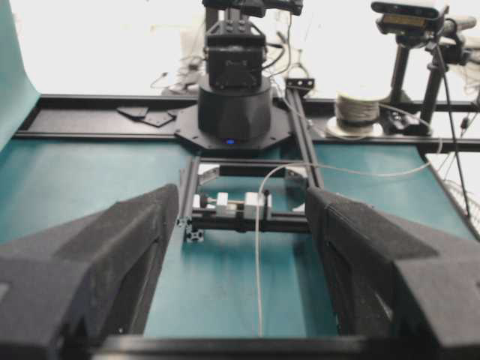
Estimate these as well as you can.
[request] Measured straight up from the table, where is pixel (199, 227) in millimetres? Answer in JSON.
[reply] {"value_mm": 23}
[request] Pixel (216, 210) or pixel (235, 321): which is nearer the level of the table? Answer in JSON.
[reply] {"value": "pixel (235, 321)"}
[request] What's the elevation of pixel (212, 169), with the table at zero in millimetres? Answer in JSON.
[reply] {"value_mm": 29}
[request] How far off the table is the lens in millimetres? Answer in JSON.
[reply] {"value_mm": 380}
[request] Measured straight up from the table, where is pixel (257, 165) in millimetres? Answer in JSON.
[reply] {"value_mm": 28}
